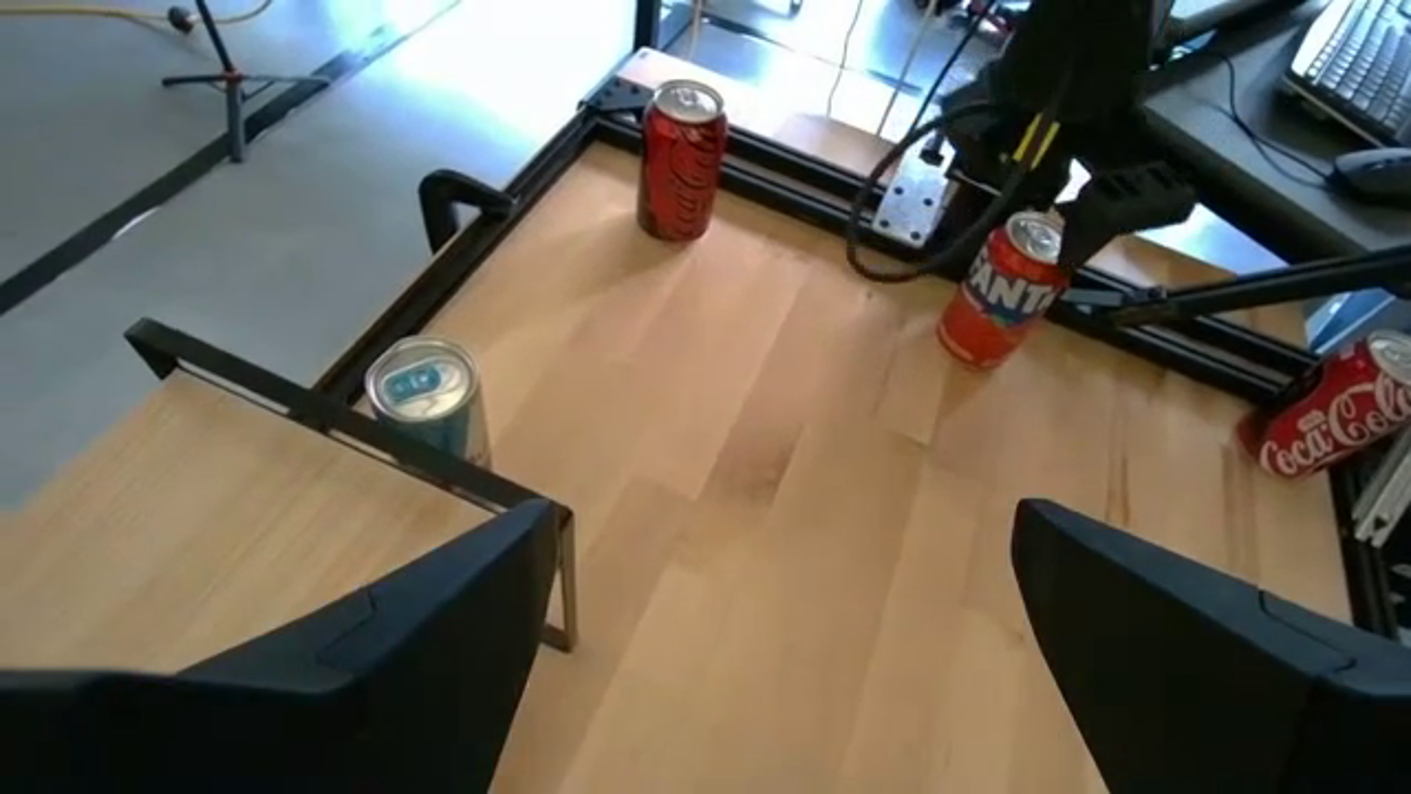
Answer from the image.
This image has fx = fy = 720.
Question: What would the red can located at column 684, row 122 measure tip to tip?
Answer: It's 12.7 centimeters long.

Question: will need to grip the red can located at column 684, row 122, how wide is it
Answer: Best guess: 6.5 centimeters.

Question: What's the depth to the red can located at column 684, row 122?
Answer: That's 53.4 centimeters.

